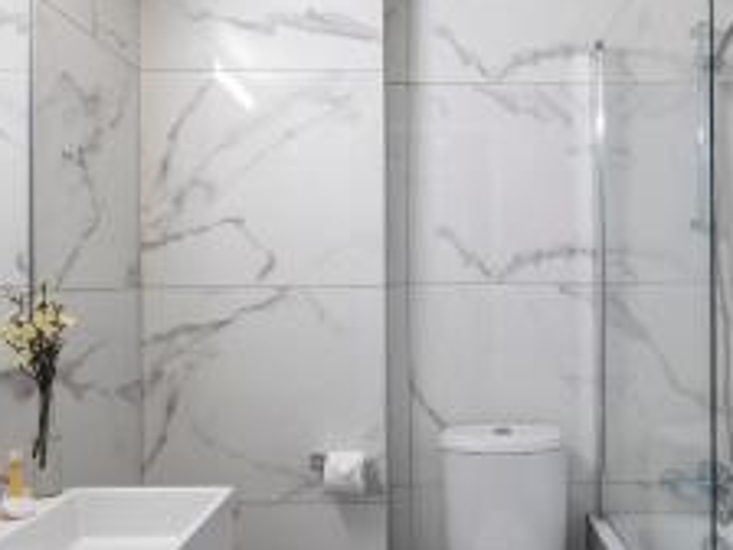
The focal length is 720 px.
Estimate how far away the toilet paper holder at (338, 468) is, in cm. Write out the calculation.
Endpoints: (310, 471), (376, 471)
Actual size ~ 19.2 cm
Apparent size = 376 - 310 = 66 px
Distance = focal length * actual size / apparent size = 720 * 19.2 / 66 = 209.5 cm
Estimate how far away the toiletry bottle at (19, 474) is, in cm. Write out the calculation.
Endpoints: (17, 450), (18, 497)
Actual size ~ 9.2 cm
Apparent size = sqrt((18 - 17)**2 + (497 - 450)**2) = 47 px
Distance = focal length * actual size / apparent size = 720 * 9.2 / 47 = 140.9 cm
